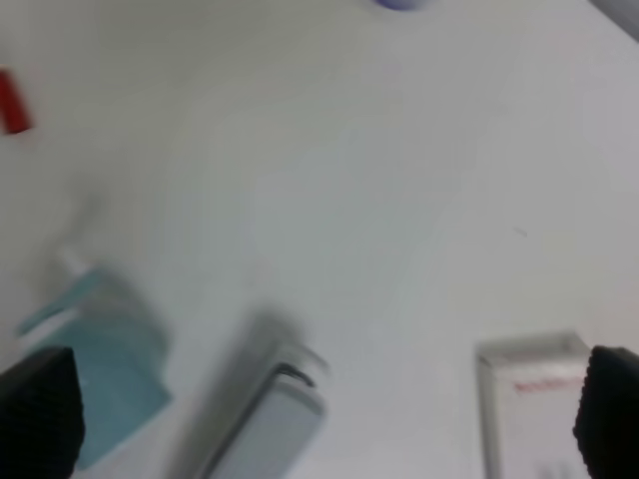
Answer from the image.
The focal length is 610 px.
Input: How far sideways, vertically and forward or back is the stapler at pixel x=271, y=430 from the tool tip? No need to be exact. Reply in plain English.
Output: Approximately 1 inch left, 6 inches down and 7 inches forward.
